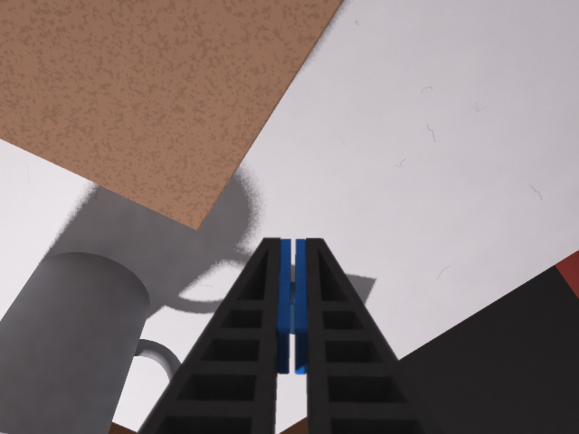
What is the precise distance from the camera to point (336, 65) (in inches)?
8.10

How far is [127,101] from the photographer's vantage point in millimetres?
149

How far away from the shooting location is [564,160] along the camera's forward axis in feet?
0.765

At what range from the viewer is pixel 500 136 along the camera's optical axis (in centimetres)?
22.5

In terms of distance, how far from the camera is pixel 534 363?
0.497 meters

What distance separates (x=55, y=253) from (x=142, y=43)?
17.5cm

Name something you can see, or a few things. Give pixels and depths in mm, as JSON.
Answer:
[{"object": "mug", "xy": [72, 345], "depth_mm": 220}]

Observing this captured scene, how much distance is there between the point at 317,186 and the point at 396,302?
10.0 centimetres

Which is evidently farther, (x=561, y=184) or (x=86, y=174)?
(x=561, y=184)

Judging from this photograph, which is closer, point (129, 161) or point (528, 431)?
point (129, 161)

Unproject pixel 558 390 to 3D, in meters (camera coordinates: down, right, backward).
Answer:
(0.173, 0.270, -0.462)

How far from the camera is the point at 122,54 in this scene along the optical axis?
0.140m

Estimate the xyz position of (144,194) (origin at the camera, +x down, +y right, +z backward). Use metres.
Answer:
(-0.008, -0.053, -0.169)

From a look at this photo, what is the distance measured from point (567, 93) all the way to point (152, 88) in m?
0.185

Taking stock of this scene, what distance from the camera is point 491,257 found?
0.885 ft

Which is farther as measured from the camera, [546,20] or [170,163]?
[546,20]

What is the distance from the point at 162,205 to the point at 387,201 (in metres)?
0.125

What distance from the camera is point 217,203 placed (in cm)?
24.8
